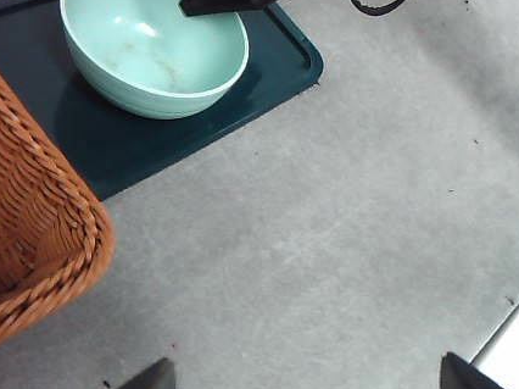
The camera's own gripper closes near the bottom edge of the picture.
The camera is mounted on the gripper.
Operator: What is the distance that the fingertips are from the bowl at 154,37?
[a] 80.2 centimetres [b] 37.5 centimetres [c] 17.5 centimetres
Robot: b
